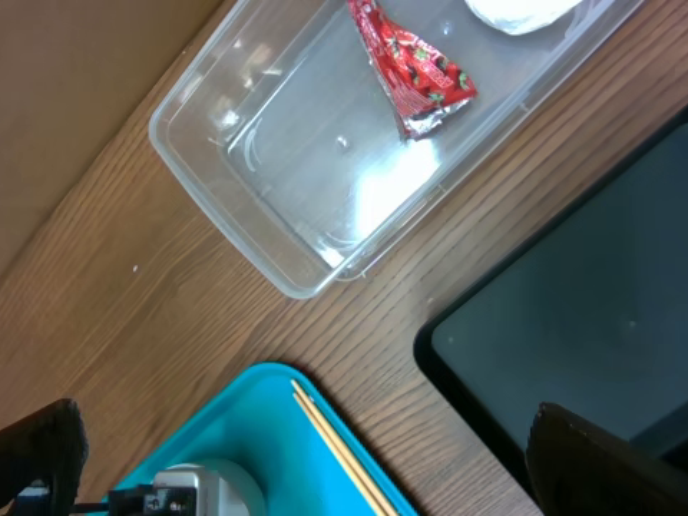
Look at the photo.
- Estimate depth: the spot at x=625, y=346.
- The range from the camera to the spot at x=625, y=346 is 36.7 centimetres.
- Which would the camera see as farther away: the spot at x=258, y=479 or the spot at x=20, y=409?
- Comparing the spot at x=20, y=409 and the spot at x=258, y=479, the more distant object is the spot at x=20, y=409.
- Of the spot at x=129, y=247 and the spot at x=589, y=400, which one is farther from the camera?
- Between the spot at x=589, y=400 and the spot at x=129, y=247, the more distant from the lens is the spot at x=129, y=247.
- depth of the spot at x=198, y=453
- The image puts the spot at x=198, y=453 at a depth of 45.4 centimetres.
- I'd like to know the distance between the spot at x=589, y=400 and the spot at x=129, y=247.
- Going straight from the spot at x=589, y=400 to the spot at x=129, y=247 covers 44.1 centimetres.
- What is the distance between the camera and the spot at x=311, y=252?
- From the viewpoint of this photo, the spot at x=311, y=252 is 42.0 centimetres away.
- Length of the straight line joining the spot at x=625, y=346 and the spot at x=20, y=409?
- Measured in 3D, the distance from the spot at x=625, y=346 to the spot at x=20, y=409 is 61.8 centimetres.
